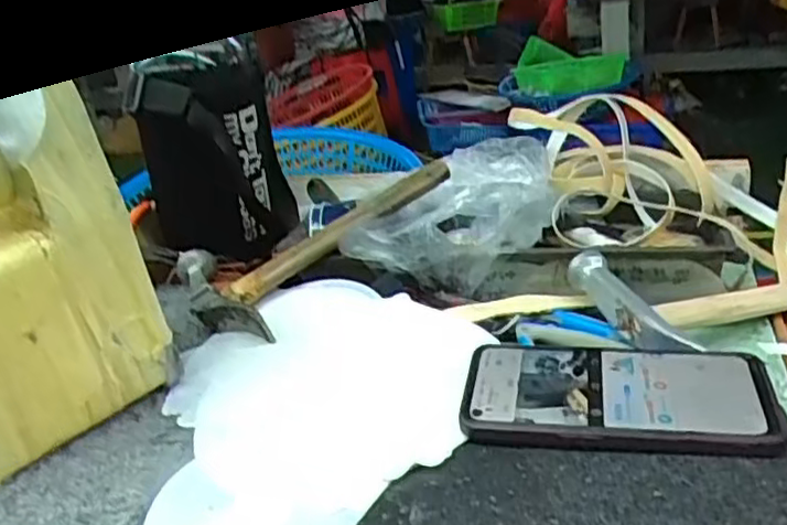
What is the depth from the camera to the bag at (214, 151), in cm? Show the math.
Edge pixels: (198, 69), (246, 262)
True span across the line of sight ≈ 17.3 cm
Span in the image = √((246 - 198)² + (262 - 69)²) = 199 px
Focal length ≈ 720 px
Depth = focal length · true span / span in the image = 720 · 17.3 / 199 = 62.6 cm
